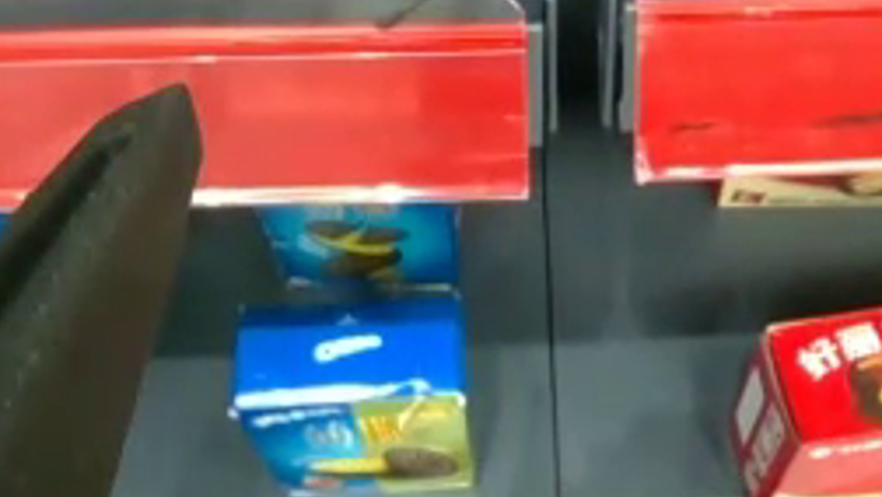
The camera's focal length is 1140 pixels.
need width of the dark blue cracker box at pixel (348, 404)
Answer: Best guess: 9.6 cm.
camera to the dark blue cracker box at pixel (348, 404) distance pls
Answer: It's about 47.8 cm away.
